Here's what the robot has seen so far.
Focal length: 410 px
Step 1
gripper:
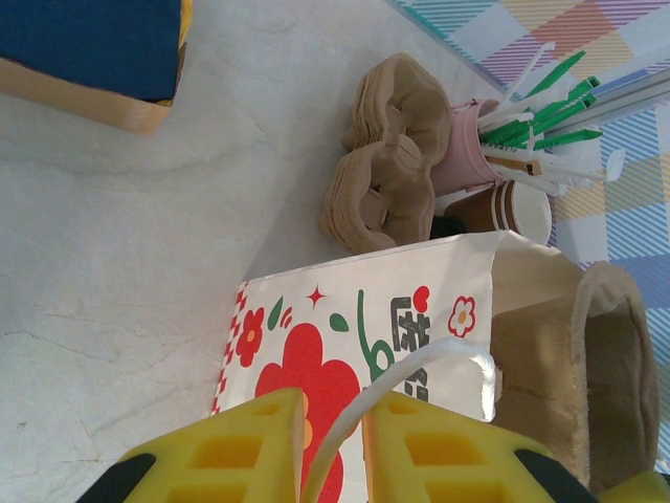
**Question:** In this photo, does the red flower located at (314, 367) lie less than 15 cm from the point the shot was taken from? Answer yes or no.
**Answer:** No.

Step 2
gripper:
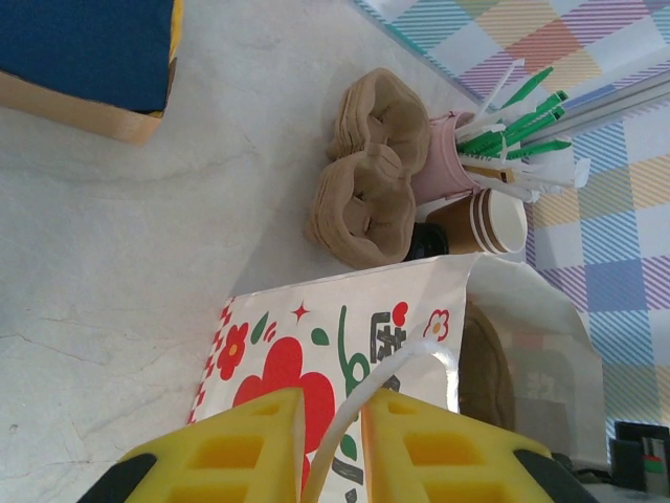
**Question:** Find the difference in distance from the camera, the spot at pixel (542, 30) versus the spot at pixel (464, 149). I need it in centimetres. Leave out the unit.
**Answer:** 17.3

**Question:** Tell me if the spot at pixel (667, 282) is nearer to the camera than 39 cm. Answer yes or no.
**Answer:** No.

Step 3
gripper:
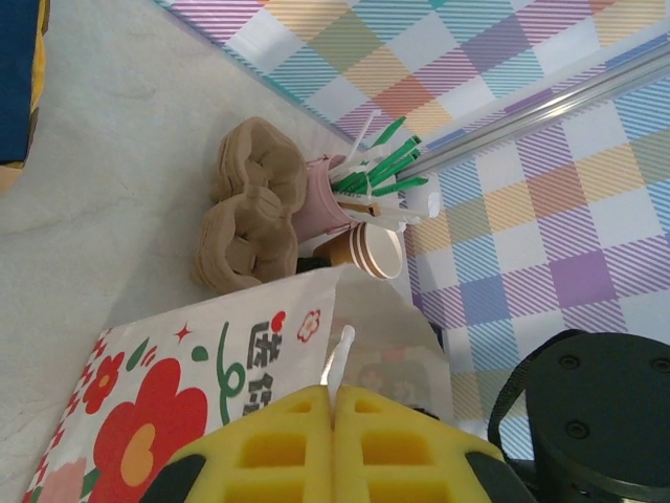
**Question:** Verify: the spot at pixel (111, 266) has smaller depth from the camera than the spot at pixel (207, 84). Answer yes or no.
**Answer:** Yes.

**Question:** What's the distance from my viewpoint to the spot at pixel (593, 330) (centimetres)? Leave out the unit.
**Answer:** 69.4

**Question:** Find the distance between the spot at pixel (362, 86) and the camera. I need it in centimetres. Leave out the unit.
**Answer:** 72.9

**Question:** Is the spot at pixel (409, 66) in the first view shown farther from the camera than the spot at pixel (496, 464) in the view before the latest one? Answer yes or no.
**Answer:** Yes.

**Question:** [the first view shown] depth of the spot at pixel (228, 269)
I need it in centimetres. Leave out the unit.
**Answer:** 36.8

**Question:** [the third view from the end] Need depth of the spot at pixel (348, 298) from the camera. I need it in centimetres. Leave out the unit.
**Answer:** 23.2

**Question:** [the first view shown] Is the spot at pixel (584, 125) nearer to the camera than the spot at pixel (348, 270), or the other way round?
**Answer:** spot at pixel (348, 270)

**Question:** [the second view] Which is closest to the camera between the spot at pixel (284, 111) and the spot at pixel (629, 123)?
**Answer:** spot at pixel (284, 111)

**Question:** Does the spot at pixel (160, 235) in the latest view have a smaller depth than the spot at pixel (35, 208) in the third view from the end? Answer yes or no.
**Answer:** No.

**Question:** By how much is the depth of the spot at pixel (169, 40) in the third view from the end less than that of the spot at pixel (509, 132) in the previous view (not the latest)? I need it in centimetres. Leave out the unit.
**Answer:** 18.2

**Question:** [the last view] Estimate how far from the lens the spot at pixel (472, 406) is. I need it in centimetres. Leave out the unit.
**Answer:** 78.8

